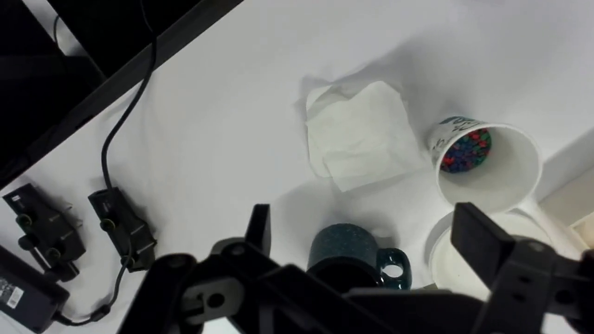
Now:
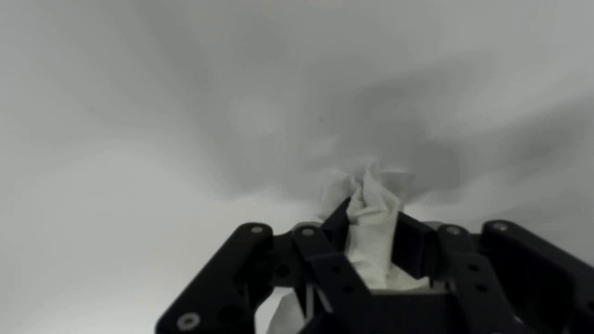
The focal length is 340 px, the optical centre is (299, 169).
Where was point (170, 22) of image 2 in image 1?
[258, 37]
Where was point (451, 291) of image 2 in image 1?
on the gripper
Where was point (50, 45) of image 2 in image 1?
[218, 55]
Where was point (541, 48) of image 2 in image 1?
[391, 14]
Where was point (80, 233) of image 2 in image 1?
[234, 129]
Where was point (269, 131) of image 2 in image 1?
[300, 69]
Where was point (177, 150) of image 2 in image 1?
[267, 85]
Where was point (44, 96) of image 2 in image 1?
[217, 74]
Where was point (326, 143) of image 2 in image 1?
[322, 69]
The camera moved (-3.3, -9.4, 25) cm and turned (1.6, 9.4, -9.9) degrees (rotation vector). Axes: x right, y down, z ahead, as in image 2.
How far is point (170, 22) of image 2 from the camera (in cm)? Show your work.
Same point in image 1: (258, 37)
Lens distortion: small
Without the rotation = (258, 37) rotated by (-1.6, -9.4, 9.9) degrees = (224, 34)
Shift in x = 224 - 170 = 54 px
Pixels from centre = 224 - 299 = -75 px
Depth = (focal length * move right - pixels from centre * move ahead) / shift = (340 * (-3.3) - (-75) * 25) / 54 = (-1122 - (-1875)) / 54 = 753 / 54 = 13.9 cm
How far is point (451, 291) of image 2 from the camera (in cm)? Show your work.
Same point in image 1: it moves with the camera, so can't triangulate
Depth by eye ≈ 8.8 cm
